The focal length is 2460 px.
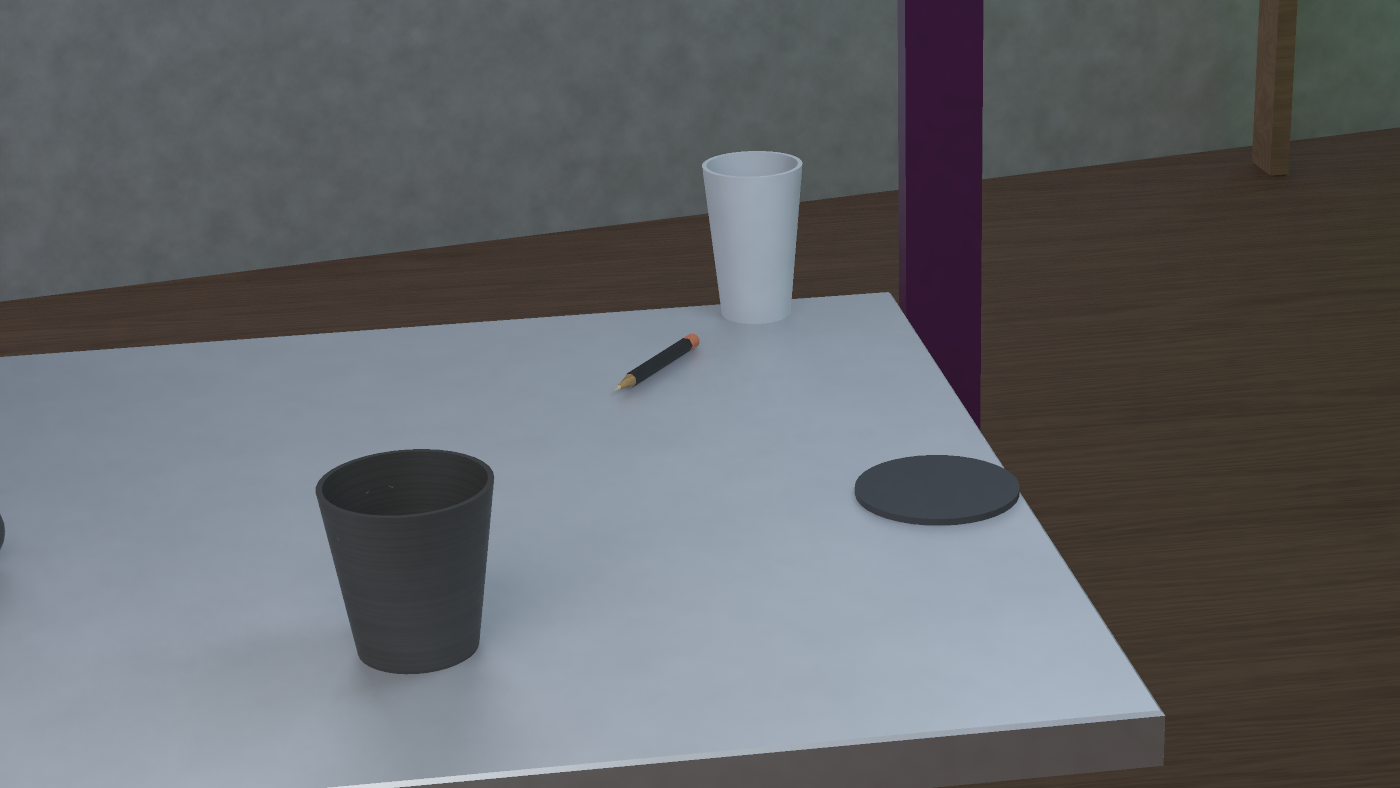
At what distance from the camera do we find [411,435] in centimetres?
148.6

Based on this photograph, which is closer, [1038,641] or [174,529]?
[1038,641]

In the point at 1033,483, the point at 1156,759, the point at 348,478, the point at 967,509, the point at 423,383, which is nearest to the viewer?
the point at 1156,759

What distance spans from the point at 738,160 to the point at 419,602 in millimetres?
584

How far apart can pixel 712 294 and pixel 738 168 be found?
2.378 m

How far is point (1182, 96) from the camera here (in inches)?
185.52

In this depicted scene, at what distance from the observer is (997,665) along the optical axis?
1179 millimetres

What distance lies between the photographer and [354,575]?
3.846 feet

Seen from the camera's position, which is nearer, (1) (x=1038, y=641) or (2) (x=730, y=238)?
(1) (x=1038, y=641)

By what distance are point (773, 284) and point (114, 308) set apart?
264.3cm

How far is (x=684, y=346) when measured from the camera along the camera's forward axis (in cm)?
159.9

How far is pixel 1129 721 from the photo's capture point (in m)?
1.129

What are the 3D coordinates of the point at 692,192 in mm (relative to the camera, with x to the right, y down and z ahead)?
(-14, -365, 4464)

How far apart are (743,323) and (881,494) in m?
0.317

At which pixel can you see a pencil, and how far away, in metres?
[659,361], 1.572 metres

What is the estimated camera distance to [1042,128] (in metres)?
4.642

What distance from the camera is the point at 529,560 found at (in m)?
1.310

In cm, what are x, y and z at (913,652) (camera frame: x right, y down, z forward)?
(10.3, 12.5, 119.4)
